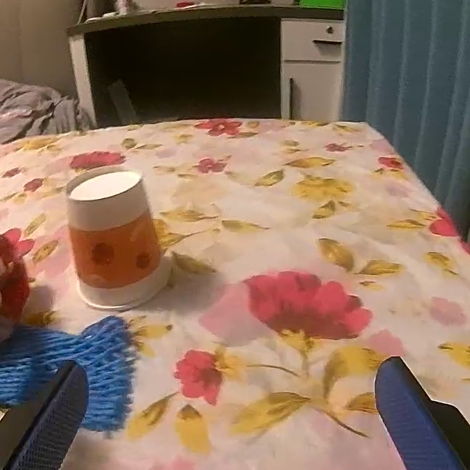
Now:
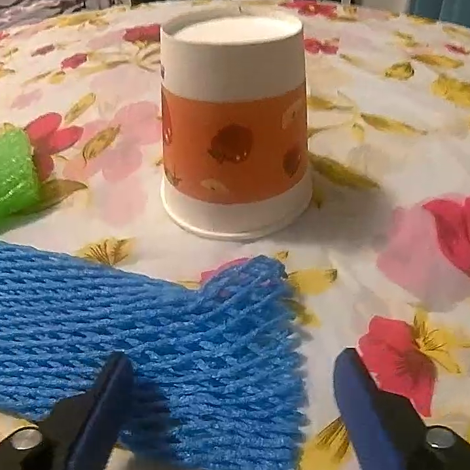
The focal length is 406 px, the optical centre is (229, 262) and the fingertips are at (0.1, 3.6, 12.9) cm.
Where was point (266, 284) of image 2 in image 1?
[113, 330]
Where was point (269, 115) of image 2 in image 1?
[121, 236]
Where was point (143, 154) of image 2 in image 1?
[71, 259]
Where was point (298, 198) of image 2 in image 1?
[153, 282]
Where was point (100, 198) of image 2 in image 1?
[42, 287]
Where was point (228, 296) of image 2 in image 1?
[91, 336]
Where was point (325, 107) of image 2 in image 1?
[197, 218]
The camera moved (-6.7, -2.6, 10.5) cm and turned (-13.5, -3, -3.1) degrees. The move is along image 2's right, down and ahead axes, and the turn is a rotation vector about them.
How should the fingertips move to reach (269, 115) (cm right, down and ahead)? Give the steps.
Match in image 1: (121, 236)
Lens distortion: small
Corrected for the turn = (121, 236) rotated by (13.5, 3, 3.1) degrees = (143, 132)
Shift in x = 143 - 269 = -126 px
Pixels from centre = 143 - 229 = -86 px
Depth = (focal length · move right - pixels from centre · move ahead) / shift = (406 · (-6.7) - (-86) · 10.5) / (-126) = (-2720.2 - (-903)) / (-126) = -1817.2 / (-126) = 14.4 cm
Right of the camera ≈ 1.5 cm
Down from the camera ≈ -5.5 cm
Offset = (right, down, depth) - fingertips = (1.5, -5.5, 14.4) - (0.1, 3.6, 12.9) = (1.4, -9.1, 1.5) cm
Between the fingers? no
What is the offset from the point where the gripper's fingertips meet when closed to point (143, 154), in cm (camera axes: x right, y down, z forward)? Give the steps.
Match in image 1: (71, 259)
Lens distortion: too large to triangulate
Depth ≈ 21.1 cm
Right of the camera ≈ -4.7 cm
Down from the camera ≈ -5.8 cm
Offset = (right, down, depth) - fingertips = (-4.7, -5.8, 21.1) - (0.1, 3.6, 12.9) = (-4.8, -9.4, 8.2) cm
Between the fingers? no
